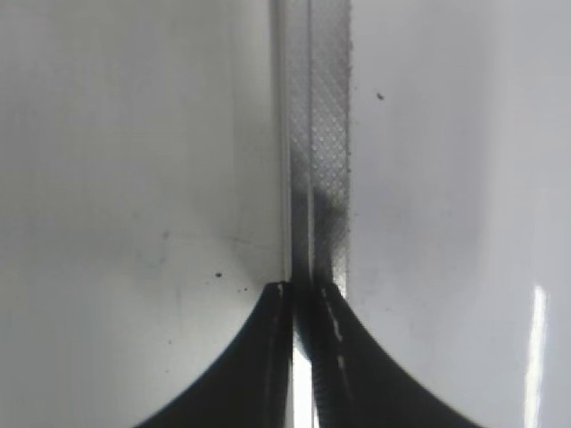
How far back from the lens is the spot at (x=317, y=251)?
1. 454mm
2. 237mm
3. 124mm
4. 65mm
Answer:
3. 124mm
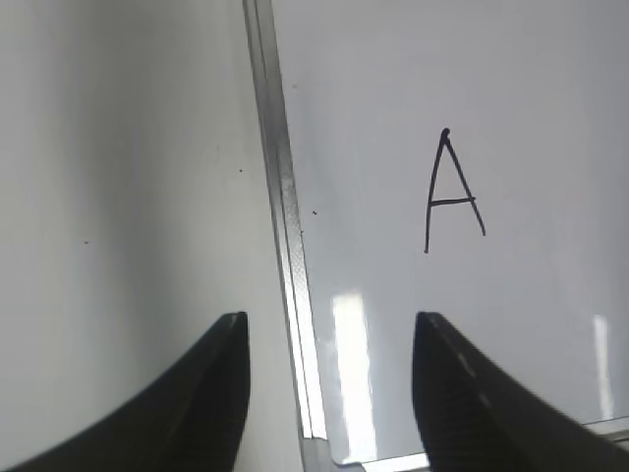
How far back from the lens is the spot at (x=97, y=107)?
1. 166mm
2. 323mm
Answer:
2. 323mm
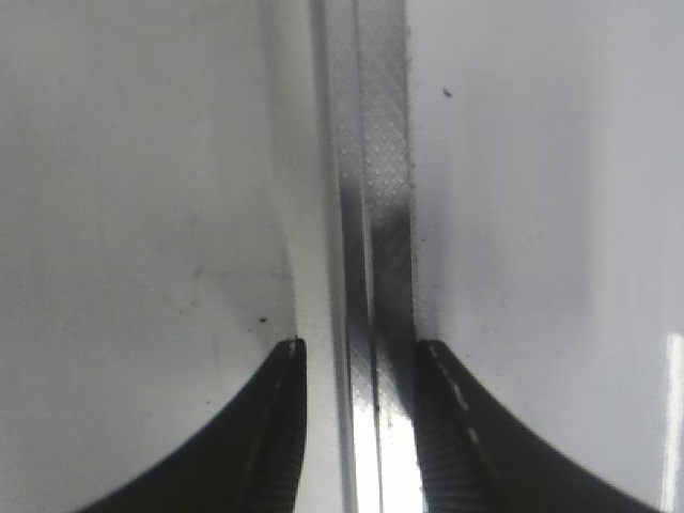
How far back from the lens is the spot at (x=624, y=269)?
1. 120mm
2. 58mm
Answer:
1. 120mm
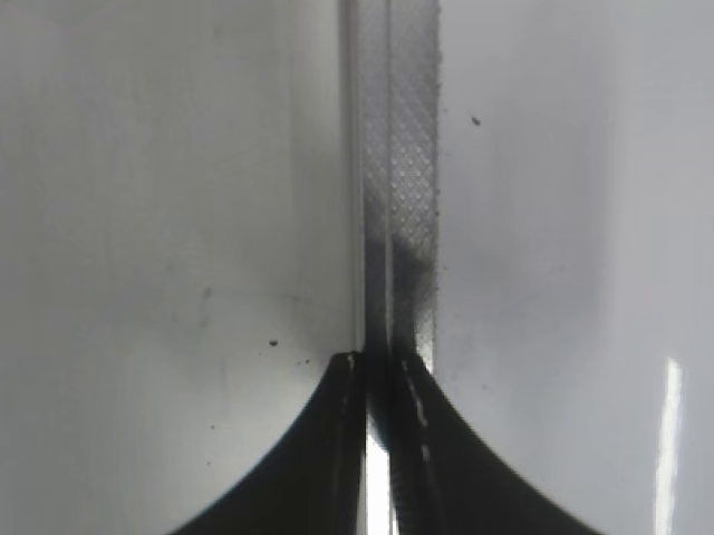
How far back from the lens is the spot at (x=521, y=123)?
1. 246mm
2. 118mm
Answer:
2. 118mm
